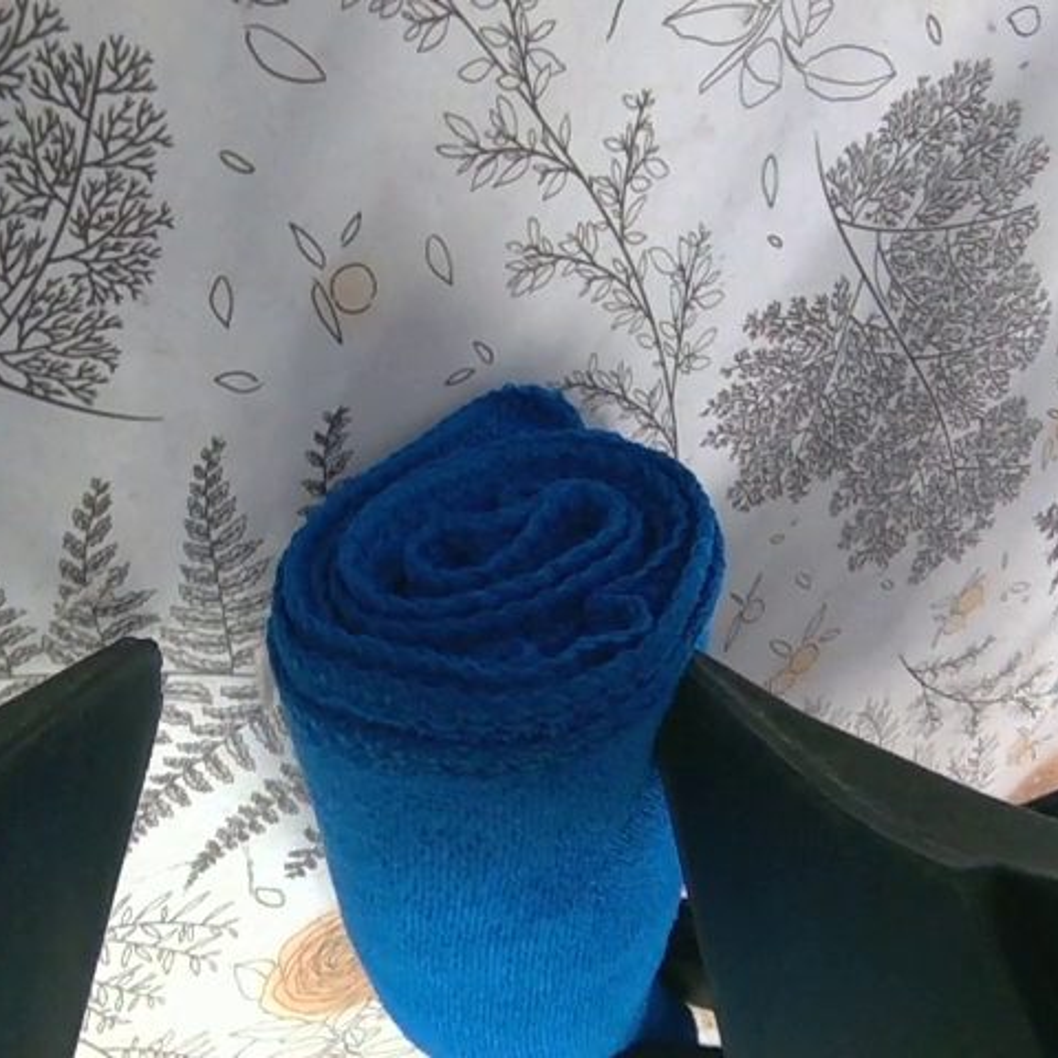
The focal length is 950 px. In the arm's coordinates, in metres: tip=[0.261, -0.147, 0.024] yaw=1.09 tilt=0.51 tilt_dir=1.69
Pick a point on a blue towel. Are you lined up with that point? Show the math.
Blue towel: at (501, 574)
Where the gripper would land: (402, 662)
Gap right in the image ≈ 0.009 m
Gap up in the image ≈ 0.023 m
Image right, in the arm's axes = (cos(yaw), sin(yaw)) = (cos(1.09), sin(1.09)) = (0.462, 0.887)
Image up, in the arm's axes = (-sin(yaw), cos(yaw)) = (-0.887, 0.462)
Move = gap right × image right + gap up × image up = 0.009 × (0.462, 0.887) + 0.023 × (-0.887, 0.462) = (-0.016, 0.019) m
New position = tip + move = (0.261, -0.147) + (-0.016, 0.019) = (0.245, -0.128) m
Distance to move = √((-0.016)² + 0.019²) = 0.025 m
Lined up (within 0.02 m)? 0.025 ≥ 0.02, so no
